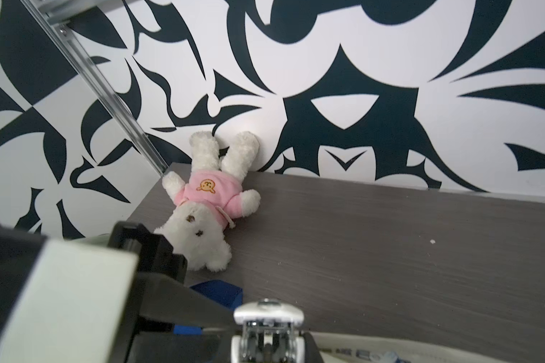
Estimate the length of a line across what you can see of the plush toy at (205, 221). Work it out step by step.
Real size: about 28.9 cm
Opposite edges: (199, 268), (217, 142)
Size in the image = sqrt((217 - 199)^2 + (268 - 142)^2) = 127 px
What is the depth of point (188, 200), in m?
0.488
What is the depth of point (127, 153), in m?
0.716
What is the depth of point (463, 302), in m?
0.340
